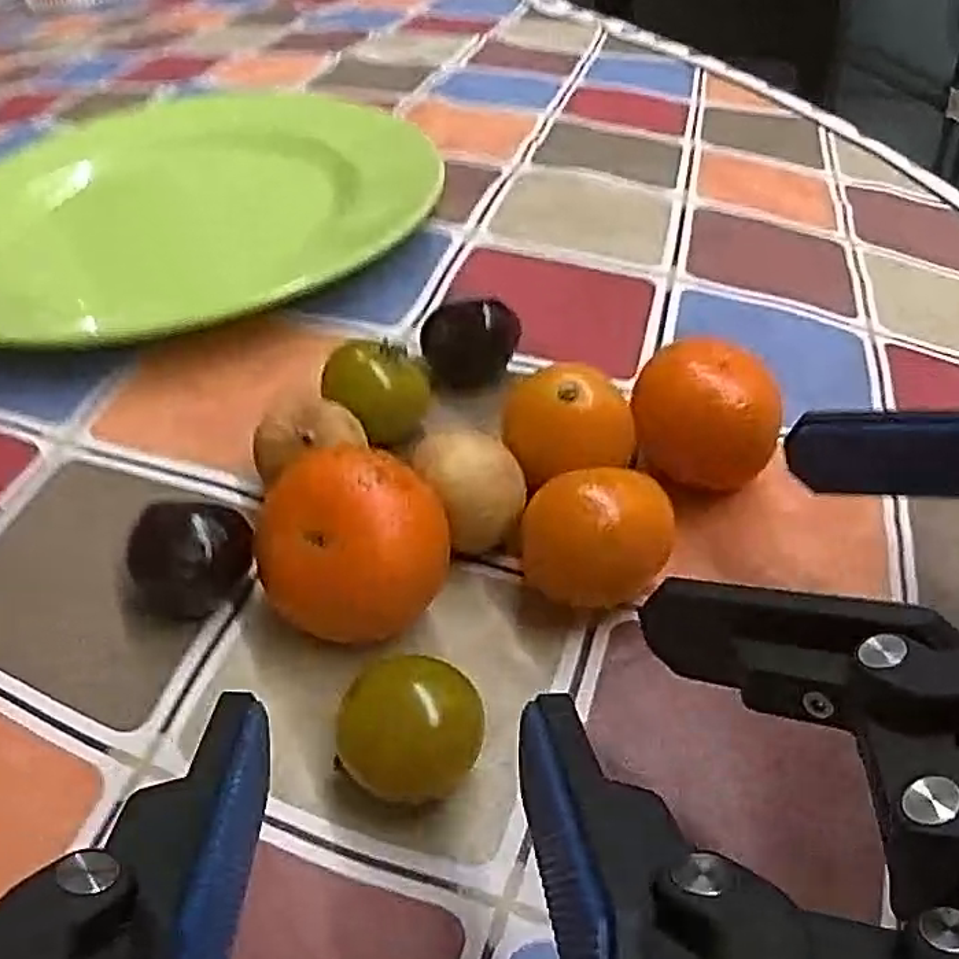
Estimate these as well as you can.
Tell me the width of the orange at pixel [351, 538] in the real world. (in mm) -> 39 millimeters
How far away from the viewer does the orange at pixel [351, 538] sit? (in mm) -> 160 millimeters
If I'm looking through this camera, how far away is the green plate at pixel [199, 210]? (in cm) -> 32.2 centimeters
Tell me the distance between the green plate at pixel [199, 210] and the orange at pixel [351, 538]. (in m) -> 0.216 meters
